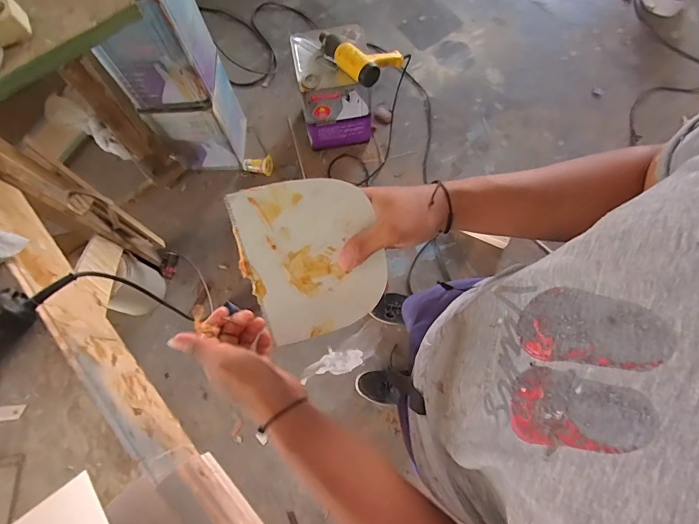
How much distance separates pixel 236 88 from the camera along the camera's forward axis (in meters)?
1.613

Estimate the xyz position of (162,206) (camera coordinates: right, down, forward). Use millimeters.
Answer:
(-710, -210, 1523)

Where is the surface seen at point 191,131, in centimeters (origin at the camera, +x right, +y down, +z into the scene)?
(-51.6, -42.9, 131.5)

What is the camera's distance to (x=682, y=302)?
0.191 meters

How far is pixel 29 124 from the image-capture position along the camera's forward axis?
153.2cm

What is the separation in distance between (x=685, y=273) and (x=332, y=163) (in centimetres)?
150.6

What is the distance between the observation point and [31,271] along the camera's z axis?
2.106 ft

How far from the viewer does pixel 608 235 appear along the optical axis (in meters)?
0.246

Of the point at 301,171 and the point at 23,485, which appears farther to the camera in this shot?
the point at 301,171

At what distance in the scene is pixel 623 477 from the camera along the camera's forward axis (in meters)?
0.180

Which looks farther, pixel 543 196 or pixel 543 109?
pixel 543 109

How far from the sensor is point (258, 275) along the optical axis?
14.01 inches

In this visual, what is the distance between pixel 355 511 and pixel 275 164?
54.42 inches

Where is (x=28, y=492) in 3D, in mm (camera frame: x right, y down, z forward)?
(-417, 299, 522)

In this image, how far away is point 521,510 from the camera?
0.733 ft

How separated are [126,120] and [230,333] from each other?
1.100 m

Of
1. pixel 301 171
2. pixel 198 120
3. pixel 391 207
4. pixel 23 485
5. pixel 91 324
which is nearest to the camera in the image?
pixel 391 207

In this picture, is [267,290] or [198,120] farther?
[198,120]

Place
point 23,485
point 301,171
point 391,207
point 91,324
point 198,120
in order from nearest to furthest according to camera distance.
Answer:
point 391,207, point 23,485, point 91,324, point 198,120, point 301,171

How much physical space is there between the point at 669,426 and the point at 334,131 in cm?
141.1

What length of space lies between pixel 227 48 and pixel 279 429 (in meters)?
1.886

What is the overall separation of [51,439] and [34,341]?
0.136m

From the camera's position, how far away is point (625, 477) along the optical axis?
0.179 m
